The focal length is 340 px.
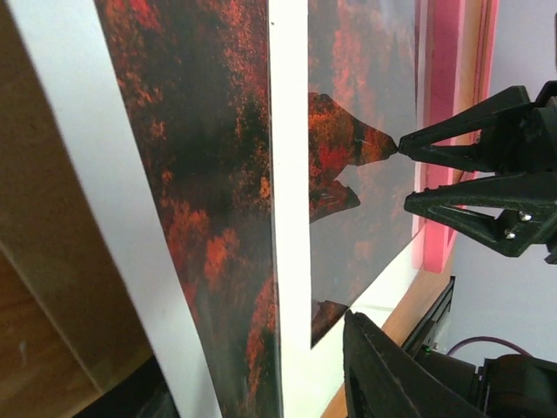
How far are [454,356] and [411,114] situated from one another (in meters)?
0.590

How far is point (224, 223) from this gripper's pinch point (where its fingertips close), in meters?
0.038

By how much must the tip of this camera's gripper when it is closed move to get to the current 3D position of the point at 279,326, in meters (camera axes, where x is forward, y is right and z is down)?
(0.051, 0.000, 0.015)

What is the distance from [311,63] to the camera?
141 mm

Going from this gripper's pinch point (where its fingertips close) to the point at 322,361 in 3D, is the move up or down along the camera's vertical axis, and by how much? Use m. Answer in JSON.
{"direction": "down", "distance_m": 0.049}

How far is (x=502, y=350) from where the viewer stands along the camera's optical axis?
618 mm

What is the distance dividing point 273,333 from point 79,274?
0.087 metres

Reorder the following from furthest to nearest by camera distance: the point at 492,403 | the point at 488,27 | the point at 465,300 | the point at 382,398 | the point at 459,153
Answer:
1. the point at 465,300
2. the point at 488,27
3. the point at 492,403
4. the point at 459,153
5. the point at 382,398

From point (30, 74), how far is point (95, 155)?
18 mm

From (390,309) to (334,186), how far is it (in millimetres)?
171

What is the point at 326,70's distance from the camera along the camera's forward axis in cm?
15.2

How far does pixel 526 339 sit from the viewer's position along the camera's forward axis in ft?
1.976

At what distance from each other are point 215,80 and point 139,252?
5.2 cm

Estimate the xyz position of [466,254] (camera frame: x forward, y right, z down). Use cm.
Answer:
(64.4, 36.5, 8.5)

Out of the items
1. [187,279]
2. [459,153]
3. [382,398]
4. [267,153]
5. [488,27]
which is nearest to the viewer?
[382,398]

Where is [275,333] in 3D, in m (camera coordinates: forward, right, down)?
(0.143, 0.000, 0.052)

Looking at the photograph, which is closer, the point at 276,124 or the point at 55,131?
the point at 55,131

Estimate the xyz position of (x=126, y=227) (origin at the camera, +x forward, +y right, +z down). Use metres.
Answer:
(0.078, -0.034, 0.004)

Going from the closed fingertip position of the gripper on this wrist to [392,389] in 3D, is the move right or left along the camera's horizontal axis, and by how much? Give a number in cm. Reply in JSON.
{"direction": "right", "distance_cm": 1.9}

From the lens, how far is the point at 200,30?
3.57 inches

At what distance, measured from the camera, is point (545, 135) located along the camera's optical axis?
0.193 meters

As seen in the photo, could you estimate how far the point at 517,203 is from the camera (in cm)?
17.6

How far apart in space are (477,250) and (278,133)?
639mm

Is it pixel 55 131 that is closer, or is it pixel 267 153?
pixel 55 131

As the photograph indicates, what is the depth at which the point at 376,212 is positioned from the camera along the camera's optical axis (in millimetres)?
232

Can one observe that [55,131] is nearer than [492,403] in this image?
Yes

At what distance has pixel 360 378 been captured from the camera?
0.255 ft
